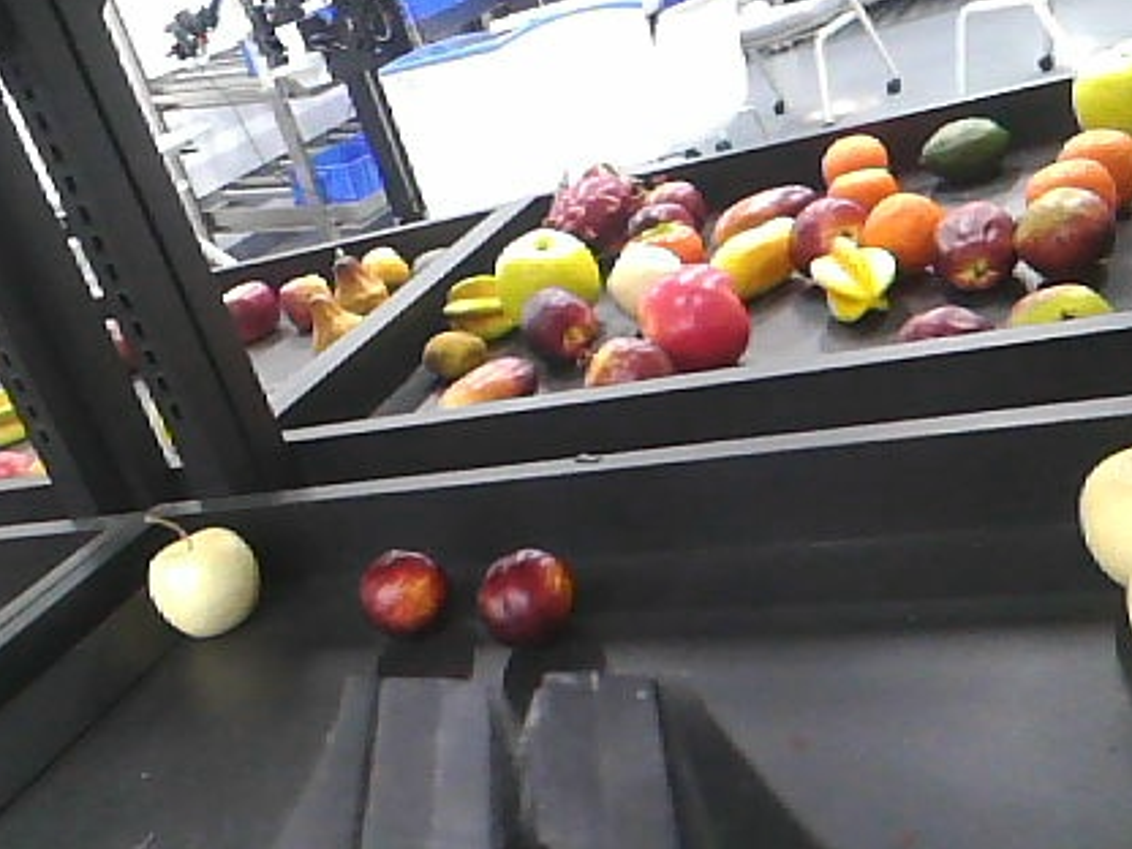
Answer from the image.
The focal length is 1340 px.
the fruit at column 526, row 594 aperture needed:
64 millimeters.
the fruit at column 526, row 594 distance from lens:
840 millimeters.
